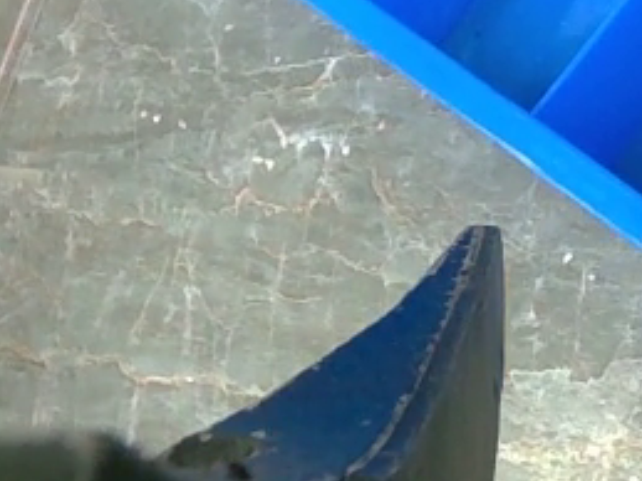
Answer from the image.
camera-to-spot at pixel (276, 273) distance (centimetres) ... 39.2
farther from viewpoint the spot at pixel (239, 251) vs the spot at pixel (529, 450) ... spot at pixel (239, 251)
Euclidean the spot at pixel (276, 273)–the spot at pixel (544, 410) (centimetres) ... 11.3
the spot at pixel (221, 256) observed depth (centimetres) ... 40.6
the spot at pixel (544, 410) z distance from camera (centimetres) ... 32.4
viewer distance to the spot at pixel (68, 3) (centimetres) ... 49.0
